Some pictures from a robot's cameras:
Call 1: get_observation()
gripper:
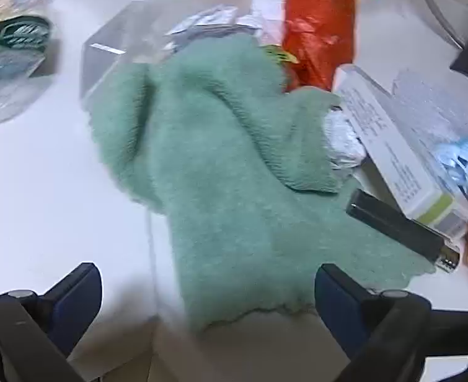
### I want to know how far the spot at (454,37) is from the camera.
58 cm

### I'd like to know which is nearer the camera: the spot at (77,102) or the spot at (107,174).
The spot at (107,174)

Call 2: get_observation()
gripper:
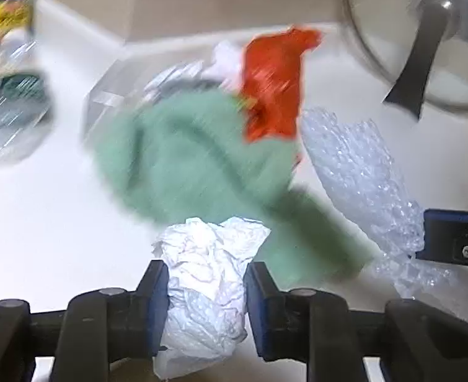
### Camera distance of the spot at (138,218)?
32 cm

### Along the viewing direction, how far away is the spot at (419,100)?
61 cm

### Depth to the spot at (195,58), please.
49 cm

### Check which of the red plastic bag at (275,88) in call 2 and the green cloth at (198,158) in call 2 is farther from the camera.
The red plastic bag

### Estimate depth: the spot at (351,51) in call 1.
35 cm

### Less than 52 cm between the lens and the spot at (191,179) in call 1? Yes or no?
Yes

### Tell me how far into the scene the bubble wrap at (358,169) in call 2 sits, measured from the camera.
23 cm

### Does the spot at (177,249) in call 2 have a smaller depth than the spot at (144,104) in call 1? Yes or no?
Yes

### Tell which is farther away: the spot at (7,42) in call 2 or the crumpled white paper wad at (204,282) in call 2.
The spot at (7,42) in call 2

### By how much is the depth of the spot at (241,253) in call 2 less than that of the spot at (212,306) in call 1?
6 cm

